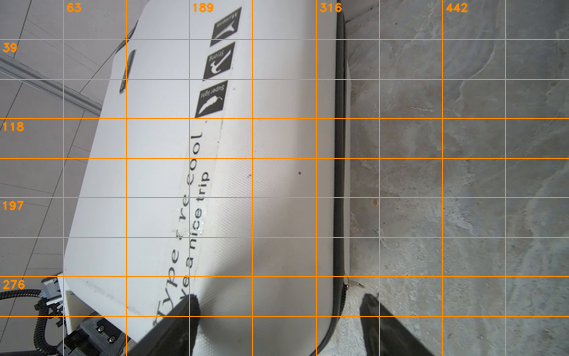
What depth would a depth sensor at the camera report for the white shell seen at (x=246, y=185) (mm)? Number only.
106
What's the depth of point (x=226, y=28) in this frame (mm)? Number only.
138
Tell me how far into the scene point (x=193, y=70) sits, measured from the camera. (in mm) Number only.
152
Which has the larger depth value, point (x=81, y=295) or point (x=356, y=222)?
point (x=356, y=222)
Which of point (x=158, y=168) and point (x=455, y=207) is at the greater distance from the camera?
point (x=455, y=207)
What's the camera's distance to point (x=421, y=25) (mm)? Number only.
287
